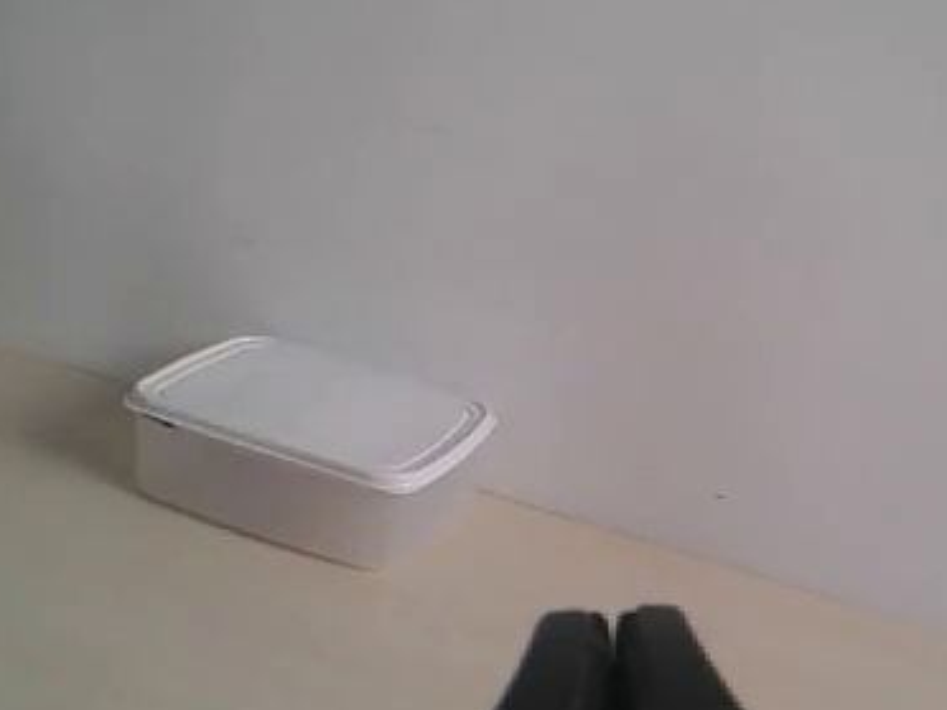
(1) Need the white container at <309, 451>'s length. Roughly is fine.
Solution: around 20 centimetres
